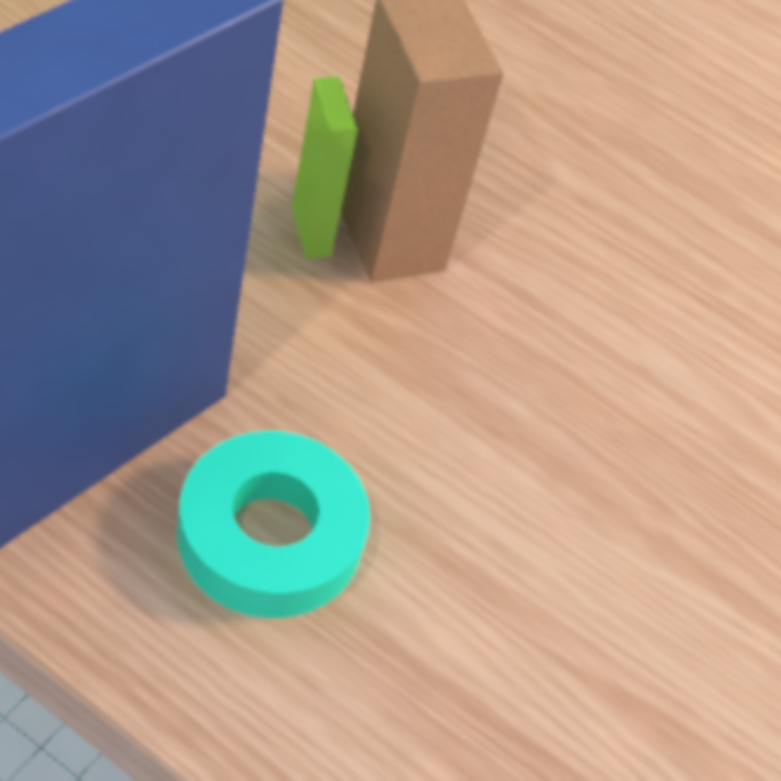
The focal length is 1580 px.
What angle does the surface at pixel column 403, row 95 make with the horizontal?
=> 89 degrees
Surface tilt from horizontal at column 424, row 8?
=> 0 degrees
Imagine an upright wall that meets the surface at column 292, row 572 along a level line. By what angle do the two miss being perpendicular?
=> 0 degrees
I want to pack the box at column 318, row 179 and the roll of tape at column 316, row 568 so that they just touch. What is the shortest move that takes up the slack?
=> 10.5 cm
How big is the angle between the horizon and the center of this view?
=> 52 degrees
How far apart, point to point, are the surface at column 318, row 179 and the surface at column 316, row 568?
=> 16.8 cm
